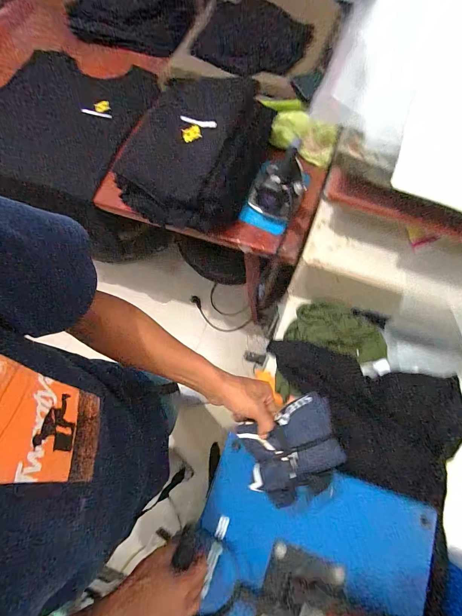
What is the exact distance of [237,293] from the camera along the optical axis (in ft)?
4.741

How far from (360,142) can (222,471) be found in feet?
2.107

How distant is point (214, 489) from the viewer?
1.795 feet

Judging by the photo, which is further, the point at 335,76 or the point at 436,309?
the point at 436,309

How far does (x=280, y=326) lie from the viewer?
0.775m

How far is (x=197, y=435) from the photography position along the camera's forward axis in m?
1.276

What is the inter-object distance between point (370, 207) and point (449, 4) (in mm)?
371

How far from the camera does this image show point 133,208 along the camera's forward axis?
78.1cm

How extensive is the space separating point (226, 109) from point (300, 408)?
84.4cm

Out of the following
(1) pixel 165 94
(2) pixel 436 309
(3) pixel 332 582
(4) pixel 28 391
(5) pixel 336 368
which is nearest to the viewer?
(4) pixel 28 391

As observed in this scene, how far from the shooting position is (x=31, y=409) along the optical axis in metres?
0.222

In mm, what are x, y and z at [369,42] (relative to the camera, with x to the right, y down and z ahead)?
(242, -465, 503)

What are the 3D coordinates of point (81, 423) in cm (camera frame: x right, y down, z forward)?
(-14.5, 11.2, 27.9)

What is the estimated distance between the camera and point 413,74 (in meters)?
0.544

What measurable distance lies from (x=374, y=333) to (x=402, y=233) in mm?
252

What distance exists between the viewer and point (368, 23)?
19.08 inches

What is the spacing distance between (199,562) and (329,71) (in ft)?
2.732

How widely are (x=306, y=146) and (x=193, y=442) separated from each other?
1.211 metres

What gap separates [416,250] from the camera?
66.9 cm

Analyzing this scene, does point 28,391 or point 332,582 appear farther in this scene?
point 332,582

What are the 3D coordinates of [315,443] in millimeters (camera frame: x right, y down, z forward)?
(131, 210, 444)

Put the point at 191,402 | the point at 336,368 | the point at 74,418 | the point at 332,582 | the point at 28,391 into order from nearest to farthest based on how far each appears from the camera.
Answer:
the point at 28,391 → the point at 74,418 → the point at 332,582 → the point at 336,368 → the point at 191,402

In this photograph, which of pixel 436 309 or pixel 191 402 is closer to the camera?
pixel 436 309
